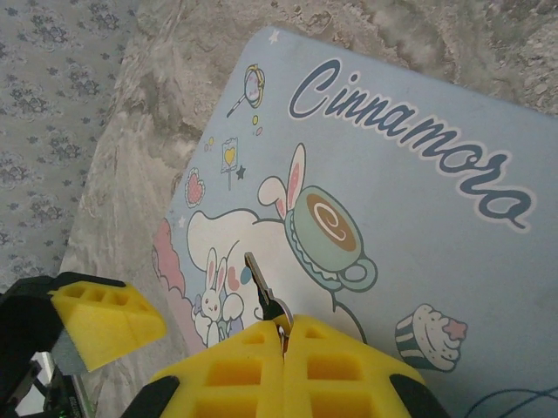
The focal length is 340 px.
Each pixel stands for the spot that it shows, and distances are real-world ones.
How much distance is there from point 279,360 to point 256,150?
83mm

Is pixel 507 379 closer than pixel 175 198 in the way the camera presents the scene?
Yes

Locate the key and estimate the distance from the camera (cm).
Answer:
(266,294), 10.2 cm

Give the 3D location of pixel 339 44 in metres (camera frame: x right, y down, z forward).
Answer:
(0.037, -0.104, 0.215)

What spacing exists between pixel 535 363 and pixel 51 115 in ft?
2.209

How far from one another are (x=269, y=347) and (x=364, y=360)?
0.020 meters

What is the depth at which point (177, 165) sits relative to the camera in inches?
13.36

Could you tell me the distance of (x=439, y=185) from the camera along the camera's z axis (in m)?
0.081

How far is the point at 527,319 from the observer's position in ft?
0.211

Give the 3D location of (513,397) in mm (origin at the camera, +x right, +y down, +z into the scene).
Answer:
(44, 36, 64)

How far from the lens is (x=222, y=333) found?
128 millimetres

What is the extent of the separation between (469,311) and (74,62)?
66.5 centimetres

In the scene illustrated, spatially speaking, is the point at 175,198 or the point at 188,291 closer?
the point at 188,291

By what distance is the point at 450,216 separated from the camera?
0.078m

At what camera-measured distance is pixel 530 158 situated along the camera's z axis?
0.069 metres

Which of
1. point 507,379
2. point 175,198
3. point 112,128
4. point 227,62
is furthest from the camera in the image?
point 112,128

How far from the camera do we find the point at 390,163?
3.58 inches

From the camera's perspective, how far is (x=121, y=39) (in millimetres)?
584
